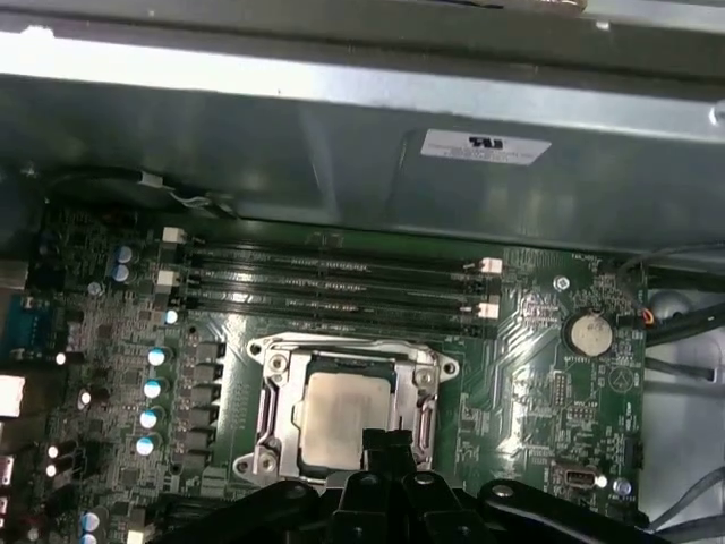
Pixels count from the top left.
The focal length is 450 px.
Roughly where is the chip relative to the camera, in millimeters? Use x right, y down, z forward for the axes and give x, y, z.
-6, 58, 207

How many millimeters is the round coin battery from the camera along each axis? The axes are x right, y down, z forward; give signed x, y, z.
110, 26, 213

